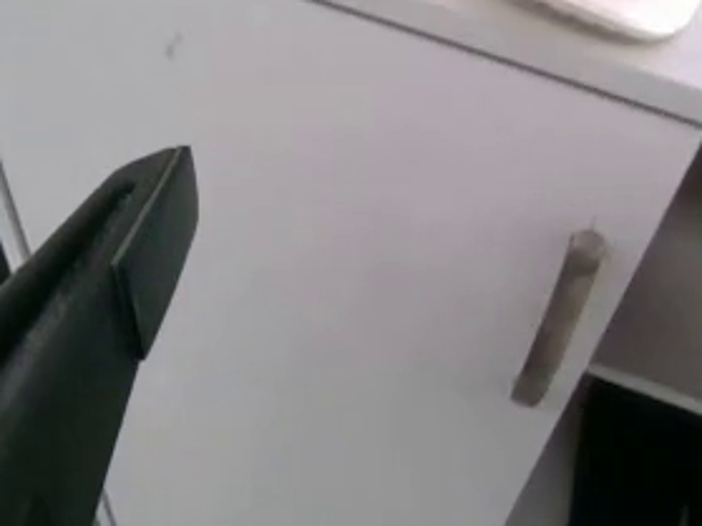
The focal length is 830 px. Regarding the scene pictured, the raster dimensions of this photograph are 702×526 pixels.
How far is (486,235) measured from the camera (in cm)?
31.2

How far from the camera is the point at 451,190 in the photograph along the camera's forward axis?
11.91 inches

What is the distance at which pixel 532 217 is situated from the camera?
0.983 feet

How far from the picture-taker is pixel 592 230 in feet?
0.97

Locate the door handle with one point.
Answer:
(557, 318)

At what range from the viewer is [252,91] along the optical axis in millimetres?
303

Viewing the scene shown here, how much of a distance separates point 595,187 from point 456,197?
5.2 cm

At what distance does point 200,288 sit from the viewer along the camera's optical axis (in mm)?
393

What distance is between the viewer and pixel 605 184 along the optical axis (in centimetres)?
28.0

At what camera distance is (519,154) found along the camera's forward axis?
0.28 meters

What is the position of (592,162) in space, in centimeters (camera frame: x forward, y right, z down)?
(27.6, 8.4, -3.5)

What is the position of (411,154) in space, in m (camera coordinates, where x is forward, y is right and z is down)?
(0.298, 0.023, -0.040)
